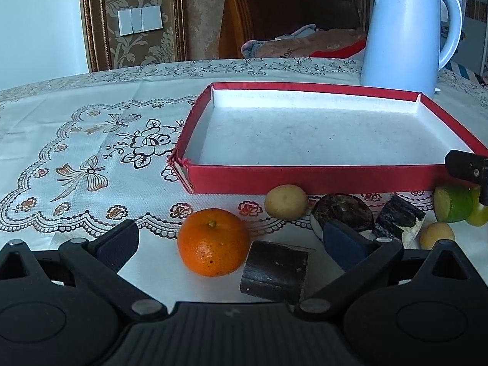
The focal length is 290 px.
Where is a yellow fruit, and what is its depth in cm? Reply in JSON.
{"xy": [286, 201], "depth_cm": 19.4}
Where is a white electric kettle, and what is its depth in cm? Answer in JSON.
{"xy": [407, 32], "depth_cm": 37.6}
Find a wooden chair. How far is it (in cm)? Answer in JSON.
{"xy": [273, 5], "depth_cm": 131.3}
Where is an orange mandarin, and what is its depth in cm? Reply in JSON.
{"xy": [213, 242], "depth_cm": 15.3}
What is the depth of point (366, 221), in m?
0.17
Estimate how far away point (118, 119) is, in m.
0.36
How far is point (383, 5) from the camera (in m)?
0.39
